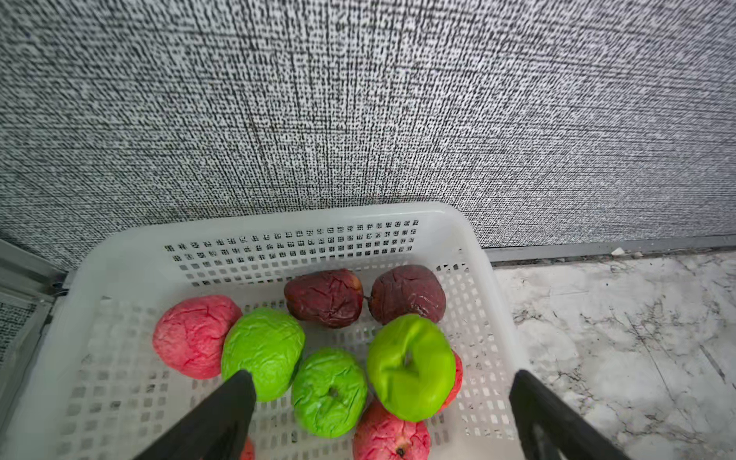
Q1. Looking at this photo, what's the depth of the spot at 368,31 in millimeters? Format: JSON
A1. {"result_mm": 163}

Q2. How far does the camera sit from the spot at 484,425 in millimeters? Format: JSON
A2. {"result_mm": 239}

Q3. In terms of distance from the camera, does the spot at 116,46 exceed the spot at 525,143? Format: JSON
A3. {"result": false}

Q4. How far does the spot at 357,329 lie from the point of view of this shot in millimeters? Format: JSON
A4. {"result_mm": 303}

